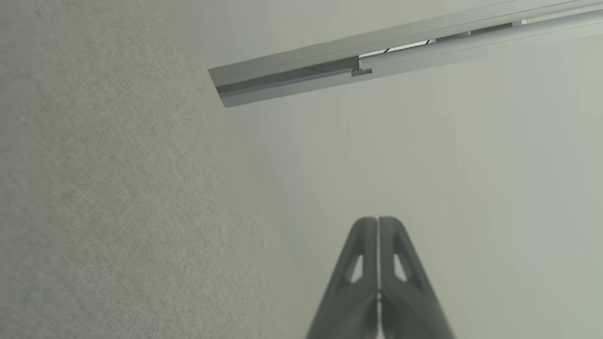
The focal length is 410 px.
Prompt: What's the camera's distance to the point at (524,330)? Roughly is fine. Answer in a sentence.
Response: The camera depth at the point at (524,330) is 84 centimetres.

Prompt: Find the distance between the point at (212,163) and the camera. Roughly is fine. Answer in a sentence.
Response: The camera is separated from the point at (212,163) by 33 centimetres.

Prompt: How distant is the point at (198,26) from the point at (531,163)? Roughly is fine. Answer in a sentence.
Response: Measured in 3D, the distance from the point at (531,163) to the point at (198,26) is 59 centimetres.

